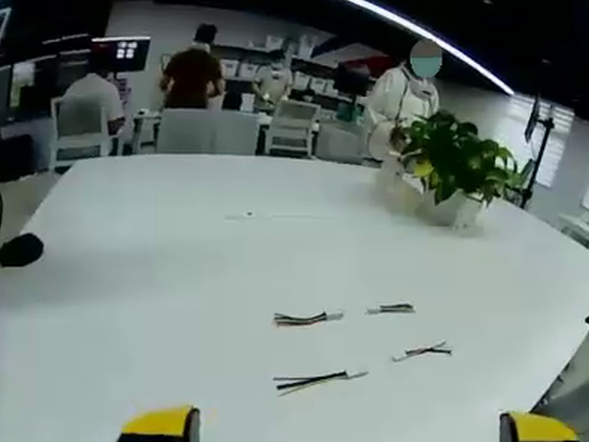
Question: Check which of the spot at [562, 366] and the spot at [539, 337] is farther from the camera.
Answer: The spot at [539, 337].

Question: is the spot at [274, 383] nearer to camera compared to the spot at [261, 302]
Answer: Yes.

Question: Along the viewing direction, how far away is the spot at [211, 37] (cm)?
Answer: 224.3 cm.

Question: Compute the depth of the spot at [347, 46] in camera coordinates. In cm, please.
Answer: 547.5 cm.

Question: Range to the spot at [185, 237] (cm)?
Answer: 53.6 cm.

